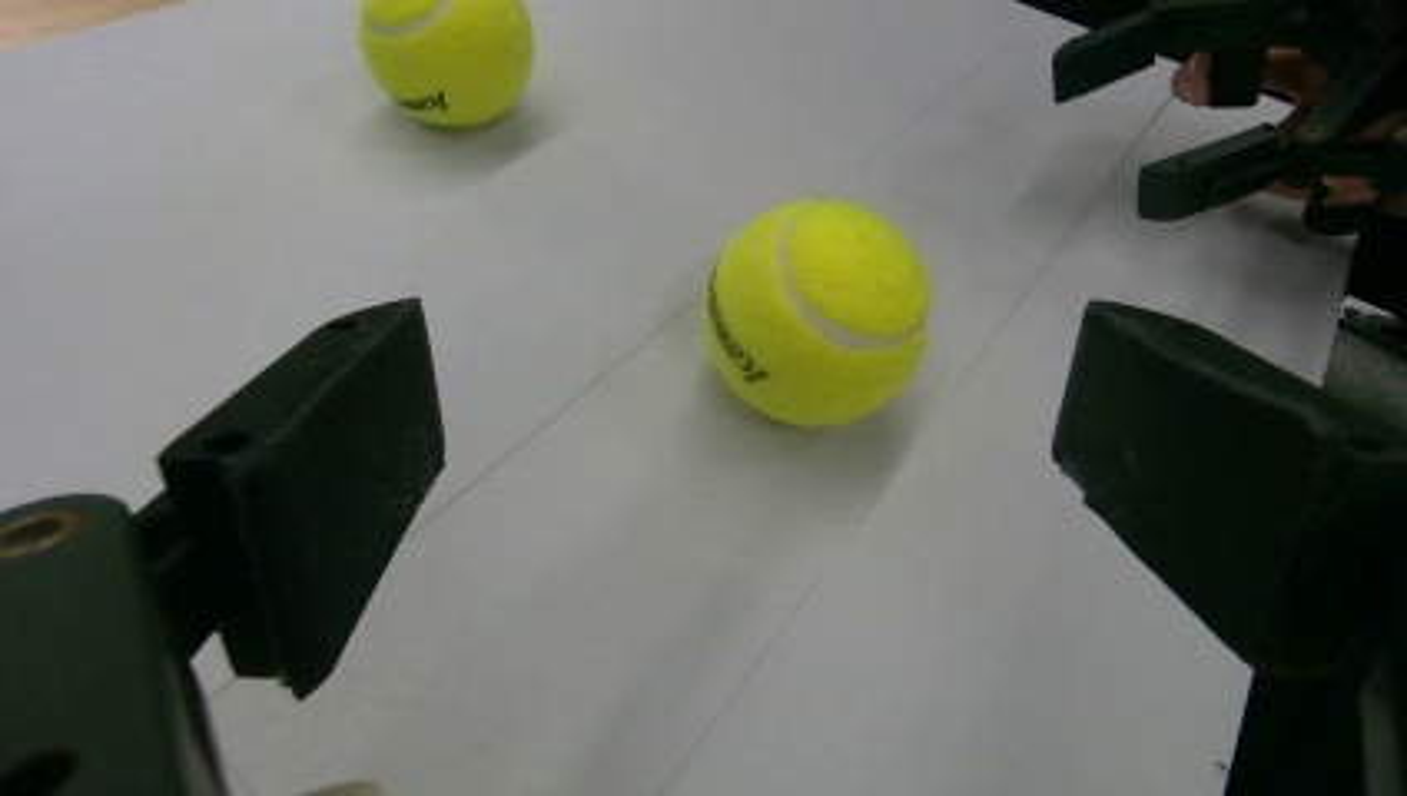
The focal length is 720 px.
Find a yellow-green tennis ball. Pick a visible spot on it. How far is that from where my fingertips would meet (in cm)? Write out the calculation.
Where the fingertips would meet: at (734, 366), depth ≈ 10.8 cm
Yellow-green tennis ball: at (446, 48), depth ≈ 26.2 cm
Forward = object depth − fingertip depth = 26.2 − 10.8 = 15.4 cm
Right of the fingertips ≈ -9.9 cm
Down from the fingertips ≈ -12.4 cm
Total distance = √(forward² + right² + down²) = √(15.4² + (-9.9)² + (-12.4)²) = 22.1 cm
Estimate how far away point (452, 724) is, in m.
0.17
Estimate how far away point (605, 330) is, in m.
0.25
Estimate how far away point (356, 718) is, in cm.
16.3
